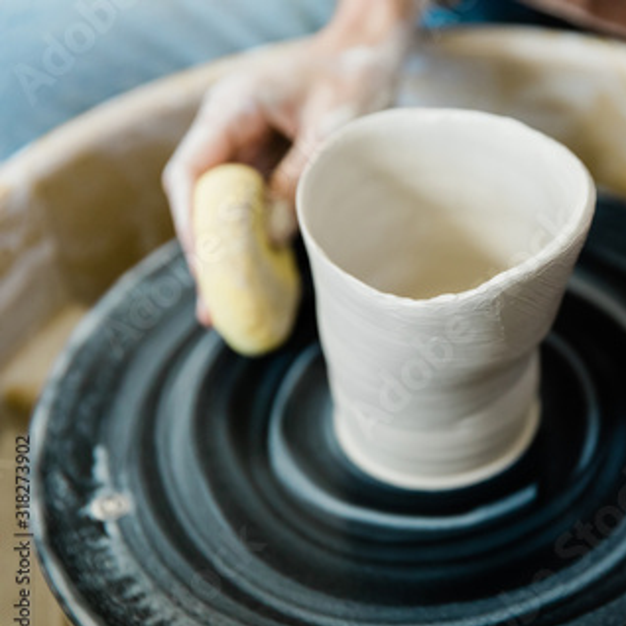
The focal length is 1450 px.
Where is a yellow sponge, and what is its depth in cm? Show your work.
Position in the image: (243, 262)
Endpoints: (219, 166), (262, 353)
Apparent size = sqrt((262 - 219)**2 + (353 - 166)**2) = 192 px
Real size ~ 7.0 cm
Distance from the camera = focal length * real size / apparent size = 1450 * 7.0 / 192 = 52.9 cm
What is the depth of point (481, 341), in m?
0.46
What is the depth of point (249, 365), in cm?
56.3
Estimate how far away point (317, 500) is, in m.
0.52
